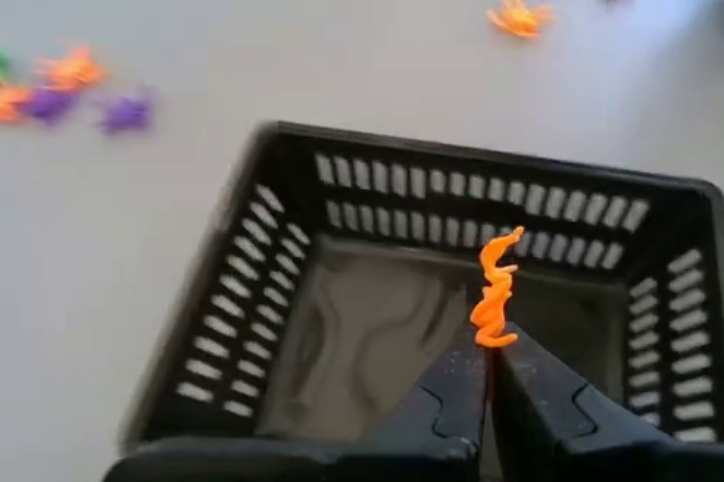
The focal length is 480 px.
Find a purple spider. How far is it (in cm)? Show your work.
Location: (127, 110)
Endpoints: (103, 114), (150, 107)
Span in pixels = sqrt((150 - 103)^2 + (114 - 107)^2) = 48 px
True span ≈ 2.3 cm
Distance from the camera = focal length * true span / span in pixels = 480 * 2.3 / 48 = 23.0 cm
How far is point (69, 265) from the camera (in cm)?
20.0
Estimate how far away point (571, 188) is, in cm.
16.0
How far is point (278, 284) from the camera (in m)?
0.180
